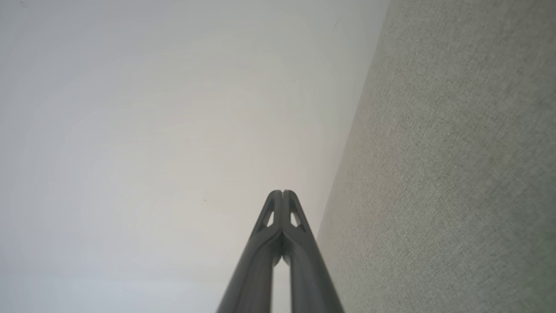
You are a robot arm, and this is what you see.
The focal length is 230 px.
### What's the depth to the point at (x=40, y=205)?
60.2 centimetres

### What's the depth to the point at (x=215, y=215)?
67.2 centimetres

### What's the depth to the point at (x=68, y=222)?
63.7 centimetres

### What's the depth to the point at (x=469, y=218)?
13.3 centimetres

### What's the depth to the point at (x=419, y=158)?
17.9 centimetres

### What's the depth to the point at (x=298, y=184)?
66.3 centimetres

